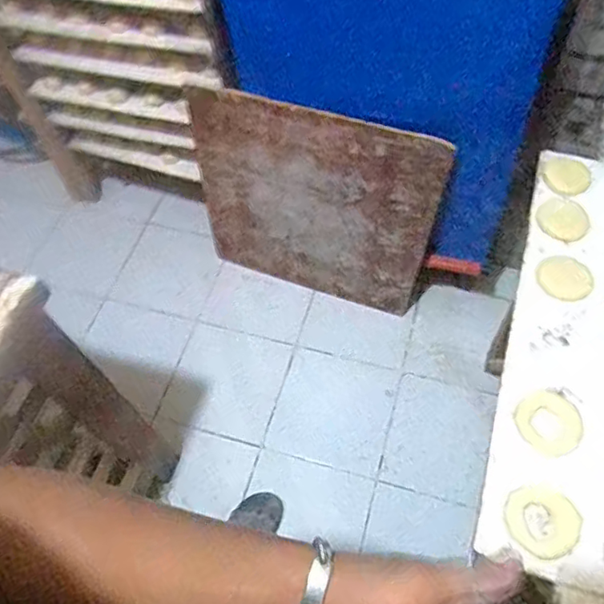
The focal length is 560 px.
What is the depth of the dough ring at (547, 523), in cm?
56.3
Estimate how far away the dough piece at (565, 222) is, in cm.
75.2
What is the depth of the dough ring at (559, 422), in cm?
61.7
